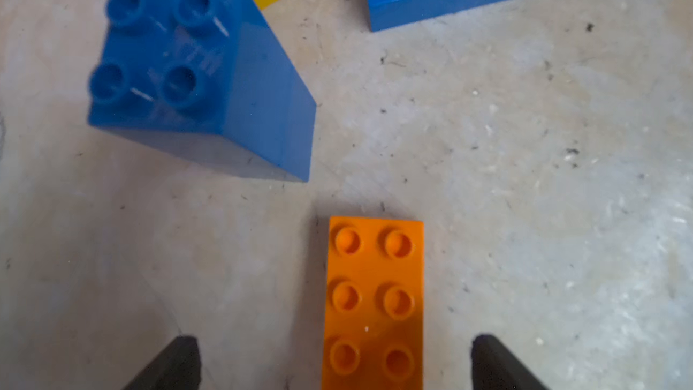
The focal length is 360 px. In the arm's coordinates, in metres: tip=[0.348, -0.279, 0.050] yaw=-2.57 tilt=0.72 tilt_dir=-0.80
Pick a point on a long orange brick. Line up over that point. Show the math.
Long orange brick: at (372, 334)
Going straight down, the gripper lands at: (343, 334)
Gap right in the picture ≈ 0.009 m
Gap up in the picture ≈ 0.000 m
Picture right, in the arm's axes = (cos(yaw), sin(yaw)) = (cos(-2.57), sin(-2.57)) = (-0.841, -0.541)
Picture up, in the arm's axes = (-sin(yaw), cos(yaw)) = (0.541, -0.841)
Move = gap right · picture right + gap up · picture up = 0.009 · (-0.841, -0.541) + 0.000 · (0.541, -0.841) = (-0.008, -0.005) m
Goal = tip + move = (0.348, -0.279) + (-0.008, -0.005) = (0.340, -0.284) m
Distance to move = √((-0.008)² + (-0.005)²) = 0.009 m
Lined up before the move (within 0.02 m)? 0.009 < 0.02, so yes
